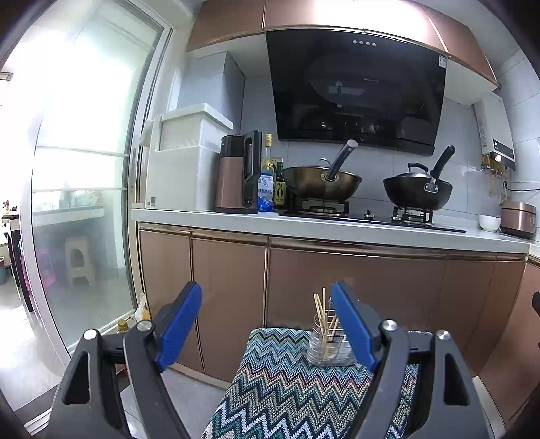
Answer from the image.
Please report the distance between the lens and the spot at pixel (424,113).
~27.5 inches
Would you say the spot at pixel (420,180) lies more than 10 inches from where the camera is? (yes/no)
yes
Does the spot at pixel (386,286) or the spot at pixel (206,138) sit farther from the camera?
the spot at pixel (206,138)
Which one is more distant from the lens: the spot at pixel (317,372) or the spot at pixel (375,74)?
the spot at pixel (375,74)
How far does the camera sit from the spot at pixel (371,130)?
~35.4 inches
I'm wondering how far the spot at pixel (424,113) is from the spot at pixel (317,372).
~46.3 inches
